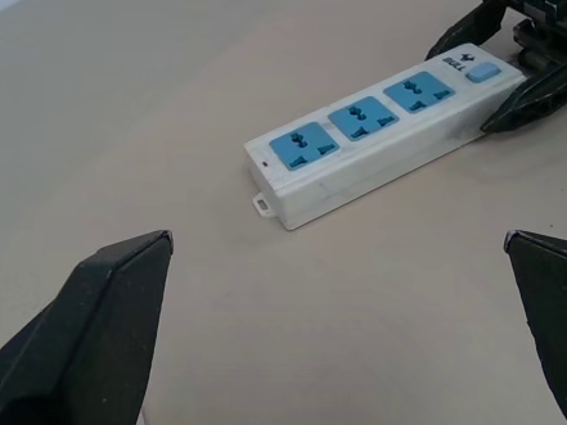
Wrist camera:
| measured depth of the surface at 49,265 (cm) | 31.4 |
| distance camera to the surface at 262,186 (cm) | 30.4 |
| range to the surface at 176,175 (cm) | 34.8 |
| distance the surface at 176,175 to the surface at 489,213 (cm) | 20.1 |
| foreground pick, the surface at 235,27 vs the surface at 489,213 | surface at 489,213 |
